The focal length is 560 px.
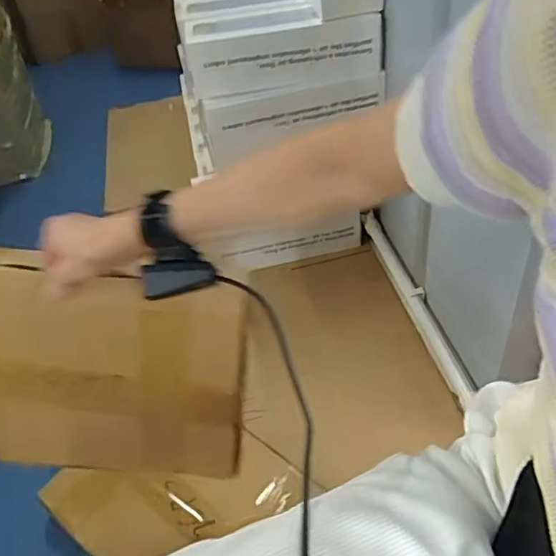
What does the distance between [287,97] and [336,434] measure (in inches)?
22.65

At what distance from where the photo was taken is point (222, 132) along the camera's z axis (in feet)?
3.262

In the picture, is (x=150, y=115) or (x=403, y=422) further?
(x=150, y=115)

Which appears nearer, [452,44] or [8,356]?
[452,44]

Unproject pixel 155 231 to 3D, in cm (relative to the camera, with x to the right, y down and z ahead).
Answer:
(-11.1, -4.3, 51.4)

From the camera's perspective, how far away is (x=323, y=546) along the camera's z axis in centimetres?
36.5

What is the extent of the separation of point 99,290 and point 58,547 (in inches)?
17.42

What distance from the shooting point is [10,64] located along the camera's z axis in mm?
1549

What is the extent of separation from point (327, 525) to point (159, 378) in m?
0.322

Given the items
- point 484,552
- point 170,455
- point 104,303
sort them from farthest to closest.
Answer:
1. point 170,455
2. point 104,303
3. point 484,552

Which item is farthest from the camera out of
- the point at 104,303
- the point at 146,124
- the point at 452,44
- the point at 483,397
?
the point at 146,124

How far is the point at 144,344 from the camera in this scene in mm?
633

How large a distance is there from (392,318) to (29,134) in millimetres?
1154

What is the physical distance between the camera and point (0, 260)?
628mm

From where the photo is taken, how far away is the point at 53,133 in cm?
176.3

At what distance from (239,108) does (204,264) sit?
54.9 centimetres

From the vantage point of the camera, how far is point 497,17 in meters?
0.237

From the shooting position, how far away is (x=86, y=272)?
0.545 m

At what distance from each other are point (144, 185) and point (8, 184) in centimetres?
37.5

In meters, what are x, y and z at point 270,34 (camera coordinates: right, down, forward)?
(-0.012, -0.413, 0.931)

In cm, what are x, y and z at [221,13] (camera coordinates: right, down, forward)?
(-10.5, -49.0, 101.7)

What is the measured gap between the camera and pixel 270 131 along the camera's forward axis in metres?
1.006

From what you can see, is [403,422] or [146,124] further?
[146,124]
